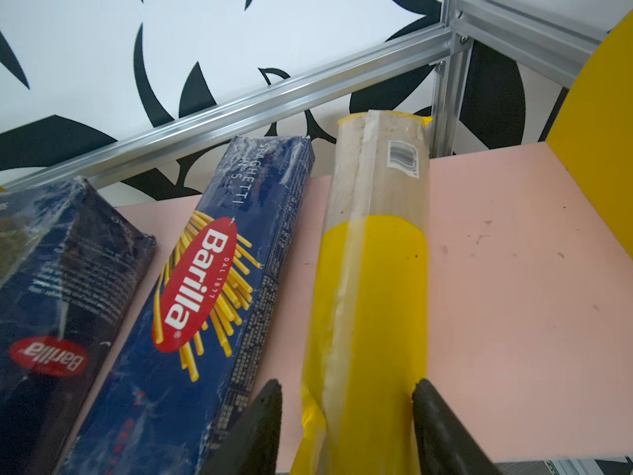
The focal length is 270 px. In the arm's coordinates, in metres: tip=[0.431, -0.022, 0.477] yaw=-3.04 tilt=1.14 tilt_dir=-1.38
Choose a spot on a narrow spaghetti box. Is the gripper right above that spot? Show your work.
Narrow spaghetti box: at (200, 296)
Where the gripper would land: (346, 391)
Offset right in the picture ≈ -0.088 m
Offset up in the picture ≈ 0.053 m
Picture right, in the arm's axes = (cos(yaw), sin(yaw)) = (cos(-3.04), sin(-3.04)) = (-0.995, -0.101)
Picture up, in the arm's axes = (-sin(yaw), cos(yaw)) = (0.101, -0.995)
Move = offset right * picture right + offset up * picture up = -0.088 * (-0.995, -0.101) + 0.053 * (0.101, -0.995) = (0.093, -0.044) m
Target = tip + move = (0.431, -0.022) + (0.093, -0.044) = (0.524, -0.066) m
Distance to move = sqrt(0.093^2 + (-0.044)^2) = 0.103 m
Lined up (within 0.02 m)? 0.103 >= 0.02, so no
